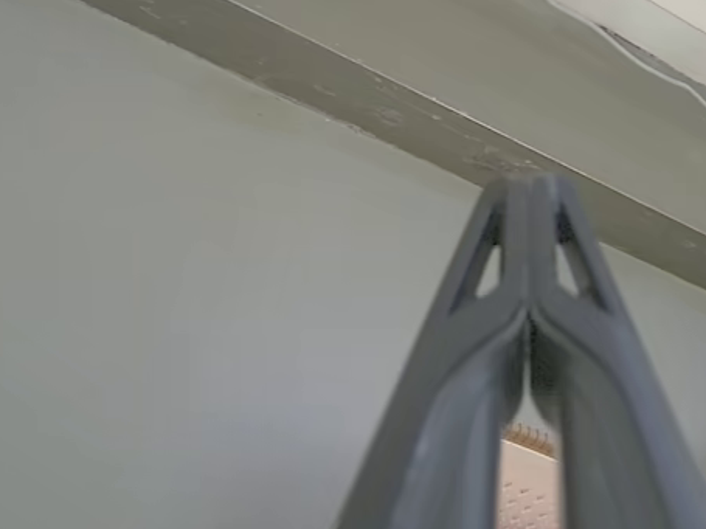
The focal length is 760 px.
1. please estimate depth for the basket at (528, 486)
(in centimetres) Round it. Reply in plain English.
The camera sees the basket at (528, 486) at a depth of 50 cm.
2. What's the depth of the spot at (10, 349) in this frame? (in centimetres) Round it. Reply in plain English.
The depth of the spot at (10, 349) is 54 cm.
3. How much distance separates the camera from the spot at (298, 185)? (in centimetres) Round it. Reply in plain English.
Along the camera's viewing axis, the spot at (298, 185) is 71 cm out.
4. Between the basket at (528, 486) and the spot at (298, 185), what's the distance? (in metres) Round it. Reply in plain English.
A straight line from the basket at (528, 486) to the spot at (298, 185) would be 0.34 m long.
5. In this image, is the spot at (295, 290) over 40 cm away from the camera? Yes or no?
yes
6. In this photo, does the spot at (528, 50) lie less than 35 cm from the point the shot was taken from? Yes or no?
no
